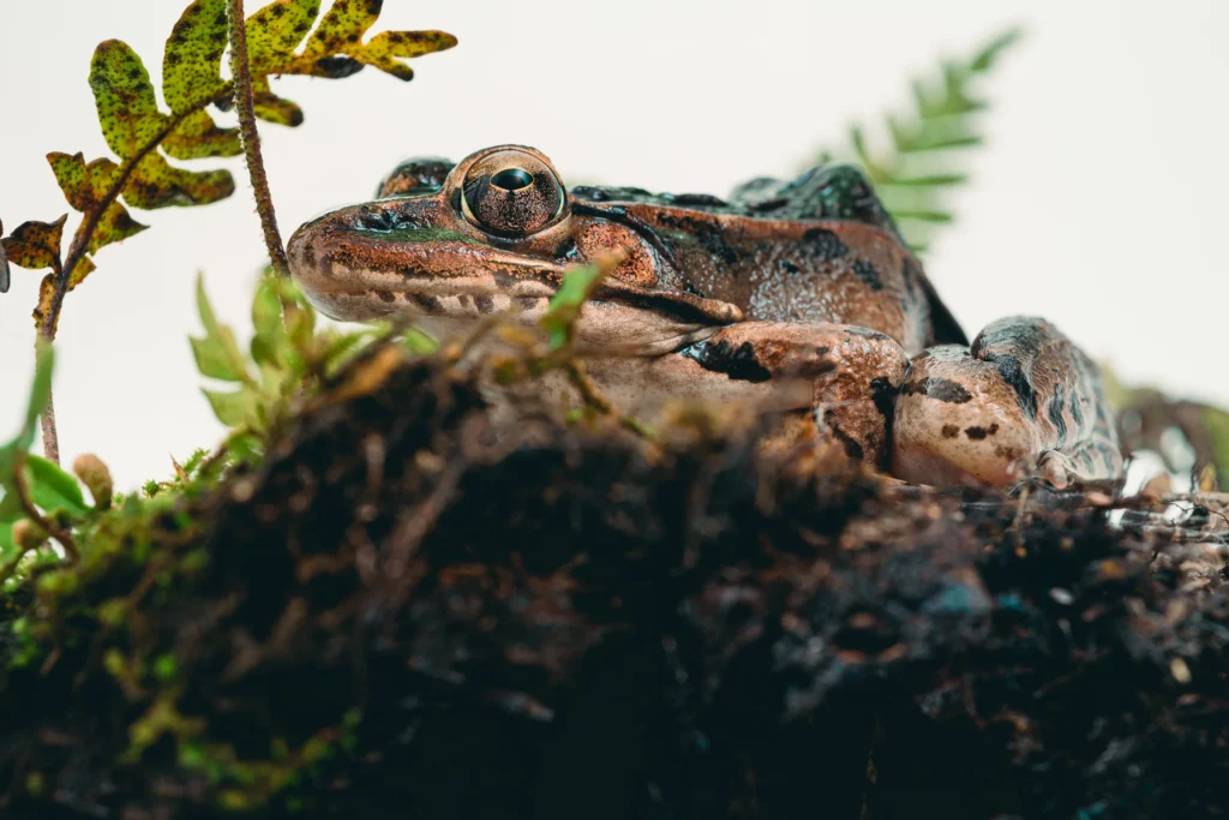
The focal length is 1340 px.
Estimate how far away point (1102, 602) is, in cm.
12.8
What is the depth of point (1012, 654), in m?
0.128
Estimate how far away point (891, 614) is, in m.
0.118
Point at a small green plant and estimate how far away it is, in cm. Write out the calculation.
Location: (277, 360)
Edges: (204, 390), (411, 328)
Apparent span = √((411 − 204)² + (390 − 328)²) = 216 px
True span ≈ 2.1 cm
Distance = focal length × true span ÷ apparent span = 1340 × 2.1 ÷ 216 = 13.0 cm
